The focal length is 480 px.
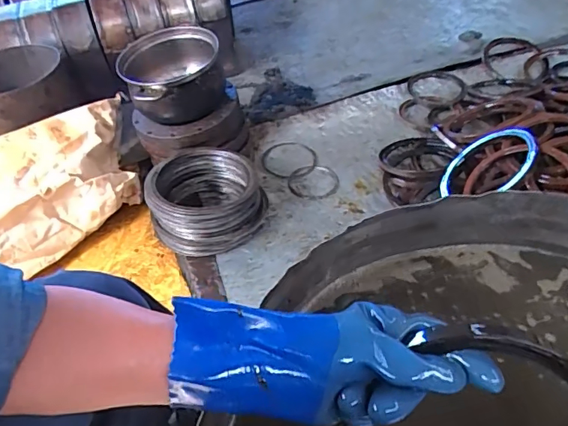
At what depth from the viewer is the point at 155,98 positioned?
3.344 ft

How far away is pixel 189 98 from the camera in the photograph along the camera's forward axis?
1039 millimetres

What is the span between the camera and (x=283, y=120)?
4.212 ft

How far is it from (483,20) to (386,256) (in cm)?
156.8

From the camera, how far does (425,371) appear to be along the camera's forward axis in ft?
1.04

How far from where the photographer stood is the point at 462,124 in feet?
3.87

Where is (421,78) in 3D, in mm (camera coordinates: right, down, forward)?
(398, -389, 1395)

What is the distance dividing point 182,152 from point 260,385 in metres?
0.78

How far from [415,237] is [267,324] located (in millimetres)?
302

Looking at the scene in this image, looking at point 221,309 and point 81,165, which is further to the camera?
point 81,165

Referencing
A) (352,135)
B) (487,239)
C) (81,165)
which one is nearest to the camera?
(487,239)

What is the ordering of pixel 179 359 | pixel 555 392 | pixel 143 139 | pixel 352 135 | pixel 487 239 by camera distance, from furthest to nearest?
pixel 352 135
pixel 143 139
pixel 487 239
pixel 555 392
pixel 179 359

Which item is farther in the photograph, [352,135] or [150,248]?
[352,135]

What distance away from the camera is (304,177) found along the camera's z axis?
114.4 centimetres

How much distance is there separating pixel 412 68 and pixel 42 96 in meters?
1.09

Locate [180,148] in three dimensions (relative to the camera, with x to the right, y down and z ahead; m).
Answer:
(-0.227, -0.141, 1.047)

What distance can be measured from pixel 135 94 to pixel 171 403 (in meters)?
0.83

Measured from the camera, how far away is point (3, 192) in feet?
3.17

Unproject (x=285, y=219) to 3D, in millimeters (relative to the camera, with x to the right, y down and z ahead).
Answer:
(2, 15, 1044)

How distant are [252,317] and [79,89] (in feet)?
3.61

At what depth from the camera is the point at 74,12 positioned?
1.45m

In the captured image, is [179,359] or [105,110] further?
[105,110]

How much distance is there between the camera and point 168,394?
33.2cm
